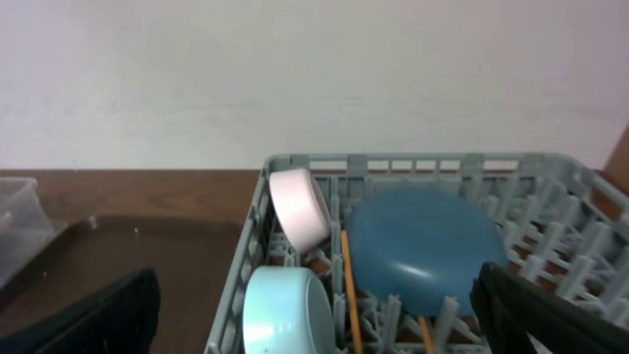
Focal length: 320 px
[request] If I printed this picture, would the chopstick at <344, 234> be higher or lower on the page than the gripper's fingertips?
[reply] higher
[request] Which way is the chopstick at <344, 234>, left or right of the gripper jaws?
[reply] right
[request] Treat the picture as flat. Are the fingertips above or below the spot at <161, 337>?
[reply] above
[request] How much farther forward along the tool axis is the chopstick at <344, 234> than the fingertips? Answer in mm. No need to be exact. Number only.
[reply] 256
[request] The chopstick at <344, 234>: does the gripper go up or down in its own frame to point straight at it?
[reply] down
